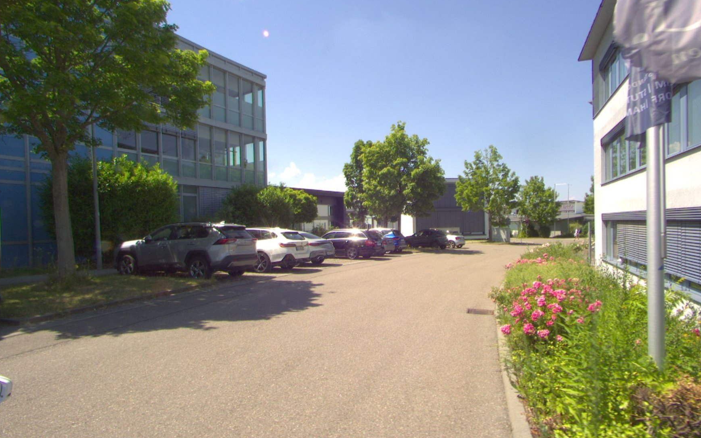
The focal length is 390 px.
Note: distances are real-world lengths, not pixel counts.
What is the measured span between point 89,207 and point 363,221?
69.8 feet

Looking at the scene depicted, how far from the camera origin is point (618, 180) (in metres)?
14.7

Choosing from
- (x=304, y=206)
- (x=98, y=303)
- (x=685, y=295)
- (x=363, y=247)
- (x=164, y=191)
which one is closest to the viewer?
(x=685, y=295)

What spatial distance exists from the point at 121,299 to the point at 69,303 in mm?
869

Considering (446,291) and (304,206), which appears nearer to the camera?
(446,291)

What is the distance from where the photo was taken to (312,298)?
9038 mm

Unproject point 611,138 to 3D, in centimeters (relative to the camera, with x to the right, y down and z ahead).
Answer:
(1059, -316, 1575)

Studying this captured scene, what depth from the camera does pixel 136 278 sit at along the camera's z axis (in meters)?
11.1

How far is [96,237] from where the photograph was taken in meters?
14.4

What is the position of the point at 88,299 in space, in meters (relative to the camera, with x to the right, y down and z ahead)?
(-4.95, 1.47, 7.57)

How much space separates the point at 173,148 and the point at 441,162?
56.8 ft

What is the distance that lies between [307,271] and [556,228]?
55801 millimetres

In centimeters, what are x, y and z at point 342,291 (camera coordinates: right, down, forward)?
(-20, 182, 1018)

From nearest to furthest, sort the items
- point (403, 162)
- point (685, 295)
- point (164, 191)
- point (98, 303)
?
point (685, 295) → point (98, 303) → point (164, 191) → point (403, 162)

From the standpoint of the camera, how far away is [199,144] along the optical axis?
2360 centimetres

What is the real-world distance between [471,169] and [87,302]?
39.1m

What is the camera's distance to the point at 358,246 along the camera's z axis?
19646 millimetres

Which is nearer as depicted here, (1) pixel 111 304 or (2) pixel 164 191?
(1) pixel 111 304

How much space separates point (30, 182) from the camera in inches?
633

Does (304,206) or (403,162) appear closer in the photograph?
(403,162)

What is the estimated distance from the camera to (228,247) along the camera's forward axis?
11.1 metres

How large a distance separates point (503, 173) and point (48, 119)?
125 feet

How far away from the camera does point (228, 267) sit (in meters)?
10.9
